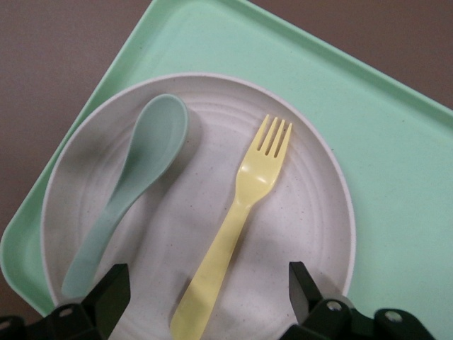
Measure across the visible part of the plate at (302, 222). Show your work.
Real size ≈ 19.1 cm
Opposite edges: (43, 206), (351, 206)
Size in the image = 351 - 43 = 308 px
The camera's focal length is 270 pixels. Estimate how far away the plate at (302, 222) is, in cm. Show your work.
Depth = focal length * real size / size in the image = 270 * 19.1 / 308 = 16.7 cm
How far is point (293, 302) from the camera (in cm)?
14.3
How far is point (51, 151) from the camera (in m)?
0.216
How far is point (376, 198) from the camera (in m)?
0.176
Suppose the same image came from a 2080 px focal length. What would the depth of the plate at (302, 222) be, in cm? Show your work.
Depth = focal length * real size / size in the image = 2080 * 19.1 / 308 = 129.0 cm
